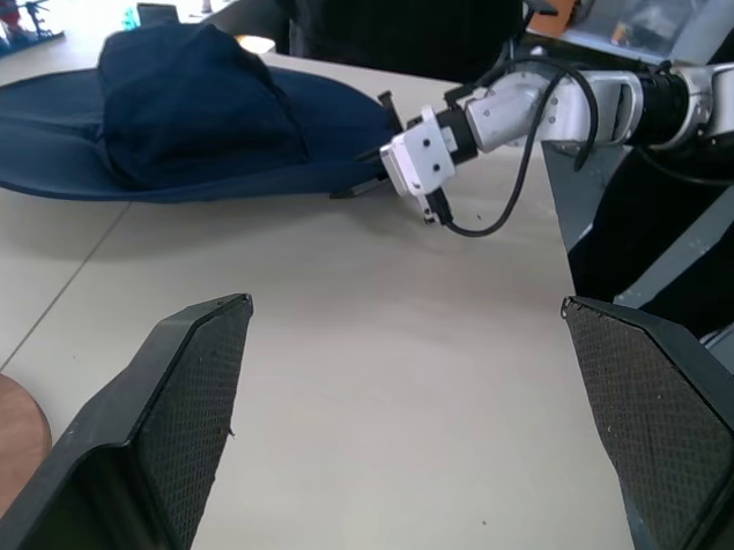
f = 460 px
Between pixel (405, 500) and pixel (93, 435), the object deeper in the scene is pixel (405, 500).
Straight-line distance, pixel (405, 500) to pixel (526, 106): 28.5 centimetres.
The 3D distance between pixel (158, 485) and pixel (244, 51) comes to 36.6 centimetres.
